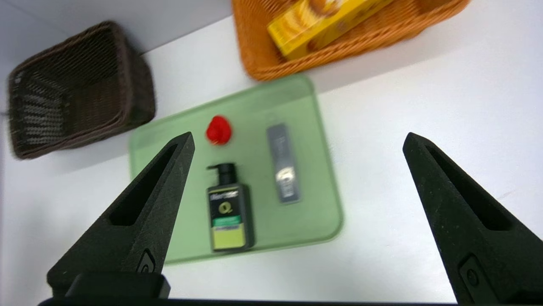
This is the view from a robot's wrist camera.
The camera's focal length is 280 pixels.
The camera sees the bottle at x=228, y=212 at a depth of 17 inches.
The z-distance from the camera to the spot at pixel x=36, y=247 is 24 inches.
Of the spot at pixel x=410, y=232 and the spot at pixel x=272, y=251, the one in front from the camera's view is the spot at pixel x=410, y=232.
